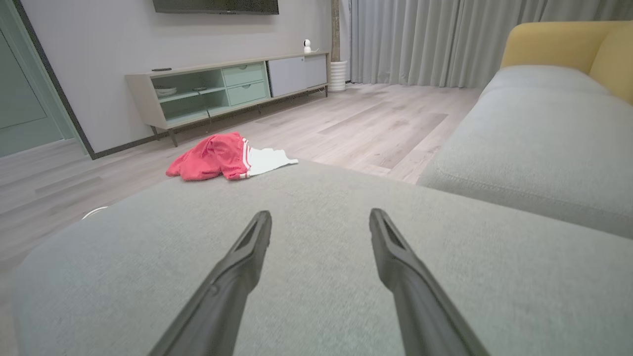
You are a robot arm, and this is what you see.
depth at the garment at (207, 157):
49.9 centimeters.
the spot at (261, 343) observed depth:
19.6 centimeters.
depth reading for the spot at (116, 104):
174.5 centimeters.
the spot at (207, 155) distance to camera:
50.2 centimeters.
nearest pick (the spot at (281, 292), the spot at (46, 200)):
The spot at (281, 292).
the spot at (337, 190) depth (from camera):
38.7 centimeters.
